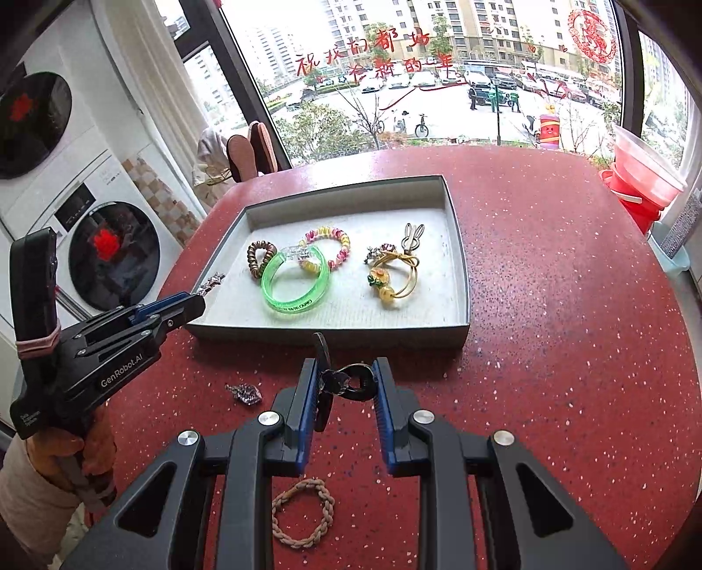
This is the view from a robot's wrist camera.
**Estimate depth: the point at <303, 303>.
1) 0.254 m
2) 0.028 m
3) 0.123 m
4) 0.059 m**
1) 0.254 m

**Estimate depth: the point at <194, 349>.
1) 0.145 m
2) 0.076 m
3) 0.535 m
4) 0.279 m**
4) 0.279 m

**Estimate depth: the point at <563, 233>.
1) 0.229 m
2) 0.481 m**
1) 0.229 m

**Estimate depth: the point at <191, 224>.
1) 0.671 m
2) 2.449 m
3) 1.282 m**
3) 1.282 m

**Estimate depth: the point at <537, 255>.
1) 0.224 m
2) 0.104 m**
1) 0.224 m

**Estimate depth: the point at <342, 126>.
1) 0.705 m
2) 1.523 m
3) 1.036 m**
3) 1.036 m

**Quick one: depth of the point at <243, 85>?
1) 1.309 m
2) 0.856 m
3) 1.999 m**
2) 0.856 m

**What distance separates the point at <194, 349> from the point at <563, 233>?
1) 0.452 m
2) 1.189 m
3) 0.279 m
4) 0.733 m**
1) 0.452 m

